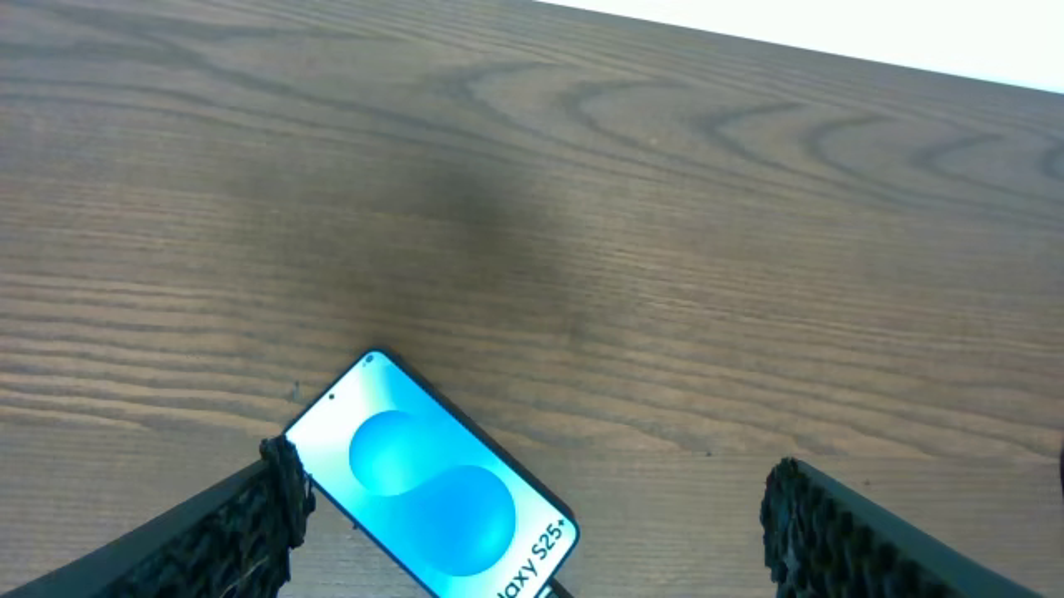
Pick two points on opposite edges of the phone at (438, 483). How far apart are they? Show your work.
Actual size ≈ 7.7 cm
Edge pixels: (381, 545), (485, 433)
Size in the image = √((485 - 381)² + (545 - 433)²) = 153 px
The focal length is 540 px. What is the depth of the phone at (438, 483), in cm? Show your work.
Depth = focal length · actual size / size in the image = 540 · 7.7 / 153 = 27.2 cm
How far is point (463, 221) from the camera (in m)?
0.357
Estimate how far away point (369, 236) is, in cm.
34.1
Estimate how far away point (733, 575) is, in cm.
30.9
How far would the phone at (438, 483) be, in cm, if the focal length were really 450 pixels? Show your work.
Depth = focal length · actual size / size in the image = 450 · 7.7 / 153 = 22.6 cm
